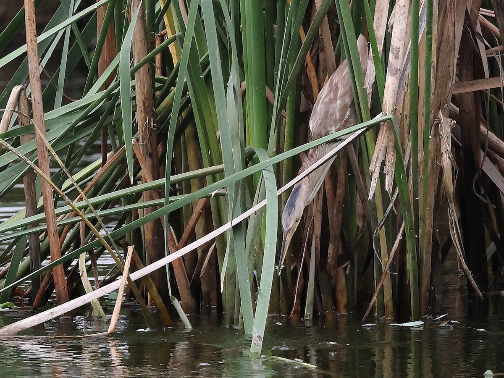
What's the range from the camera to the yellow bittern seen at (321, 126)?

The yellow bittern seen at (321, 126) sits about 55.9 in away.

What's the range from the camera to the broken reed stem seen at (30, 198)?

The broken reed stem seen at (30, 198) sits about 66.9 in away.

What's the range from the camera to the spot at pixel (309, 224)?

The spot at pixel (309, 224) sits about 59.9 in away.

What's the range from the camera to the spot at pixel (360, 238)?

The spot at pixel (360, 238) sits about 61.2 in away.

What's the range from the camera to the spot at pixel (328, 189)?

The spot at pixel (328, 189) sits about 60.1 in away.

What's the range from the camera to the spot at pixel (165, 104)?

The spot at pixel (165, 104) sits about 64.5 in away.

